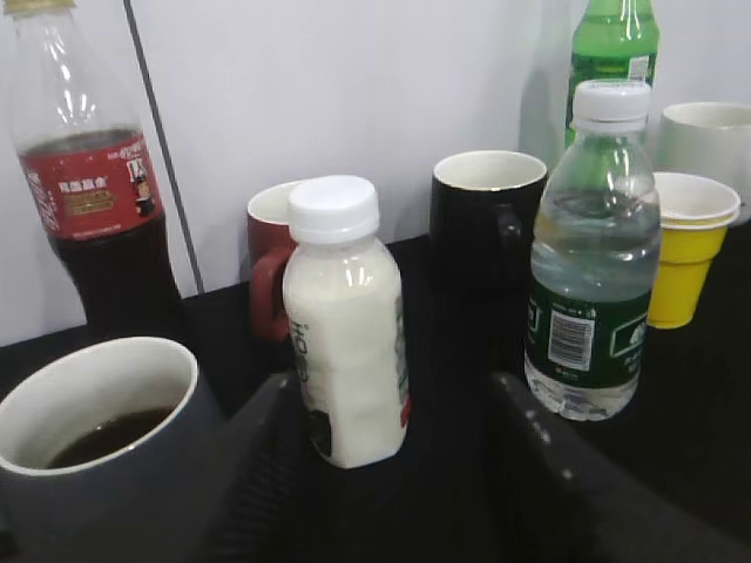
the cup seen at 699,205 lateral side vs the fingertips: Right.
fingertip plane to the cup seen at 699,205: 24.9 cm.
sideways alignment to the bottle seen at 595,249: Right by 9.7 cm.
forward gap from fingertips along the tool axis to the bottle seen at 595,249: 15.2 cm.
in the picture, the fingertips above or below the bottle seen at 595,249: Below.
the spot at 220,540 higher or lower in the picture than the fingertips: Lower.
